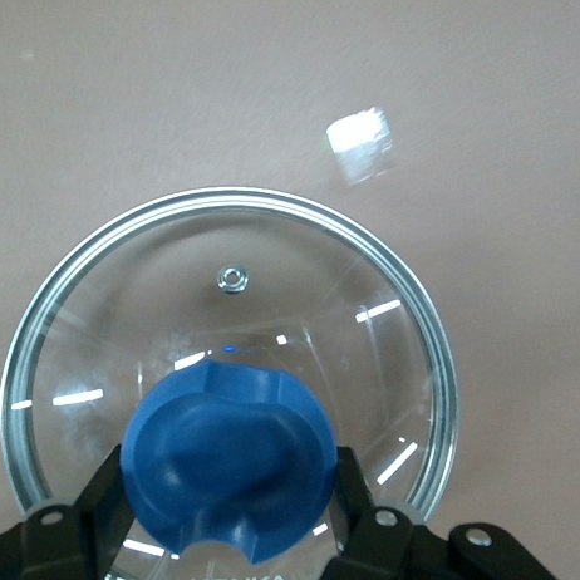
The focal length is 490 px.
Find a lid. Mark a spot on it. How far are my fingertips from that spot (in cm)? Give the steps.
Where the fingertips would meet: pixel (233, 468), depth ≈ 16.4 cm
Lid: pixel (255, 278), depth ≈ 22.7 cm
Ahead = object depth - fingertip depth = 22.7 - 16.4 = 6.3 cm
Right of the fingertips ≈ 0.6 cm
Down from the fingertips ≈ -6.5 cm
Total distance = √(ahead² + right² + down²) = √(6.3² + 0.6² + (-6.5)²) = 9.1 cm
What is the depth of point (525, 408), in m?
0.247
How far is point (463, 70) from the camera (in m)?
0.230
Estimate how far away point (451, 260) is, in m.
0.238
